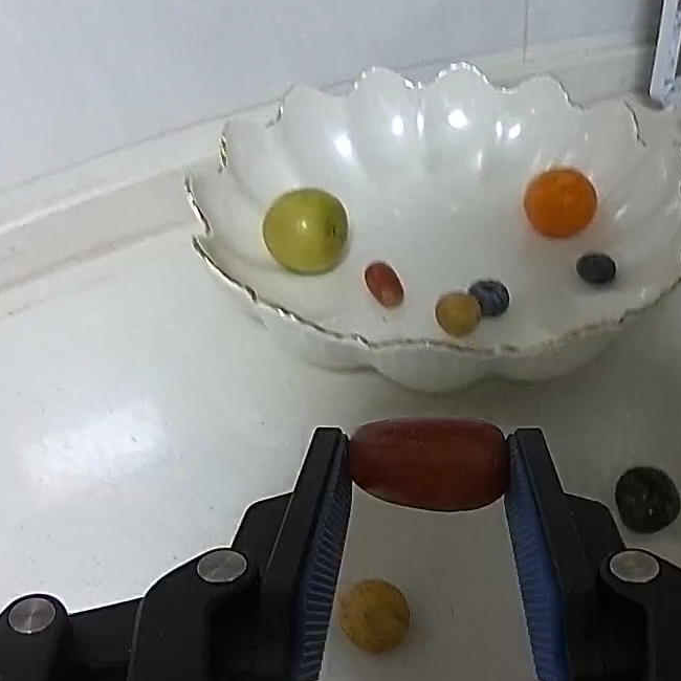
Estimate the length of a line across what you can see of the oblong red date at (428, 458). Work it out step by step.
Real span ≈ 1.8 cm
Edges: (427, 510), (429, 418)
Span in pixels = √((429 − 427)² + (510 − 418)²) = 92 px
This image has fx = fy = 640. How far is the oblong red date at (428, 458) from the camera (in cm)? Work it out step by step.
Distance = focal length × real span ÷ span in pixels = 640 × 1.8 ÷ 92 = 12.5 cm
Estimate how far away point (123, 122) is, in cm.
37.9
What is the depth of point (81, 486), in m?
0.265
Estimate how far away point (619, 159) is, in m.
0.397
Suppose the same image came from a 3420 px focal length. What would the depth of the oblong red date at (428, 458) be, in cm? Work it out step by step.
Distance = focal length × real span ÷ span in pixels = 3420 × 1.8 ÷ 92 = 66.9 cm
